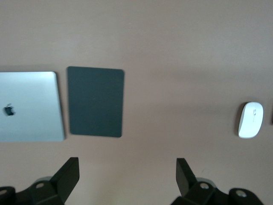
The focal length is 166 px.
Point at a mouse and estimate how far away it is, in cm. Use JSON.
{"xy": [250, 120], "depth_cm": 47.6}
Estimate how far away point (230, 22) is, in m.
0.434
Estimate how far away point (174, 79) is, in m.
0.471
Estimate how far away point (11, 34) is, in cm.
43.5
